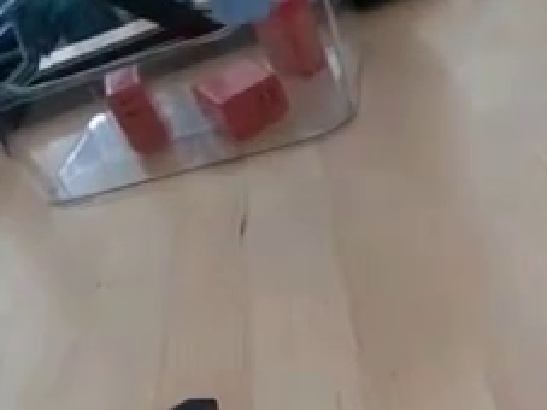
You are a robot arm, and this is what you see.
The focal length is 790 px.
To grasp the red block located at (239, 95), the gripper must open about 5 cm.
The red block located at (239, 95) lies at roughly 51 cm from the camera.
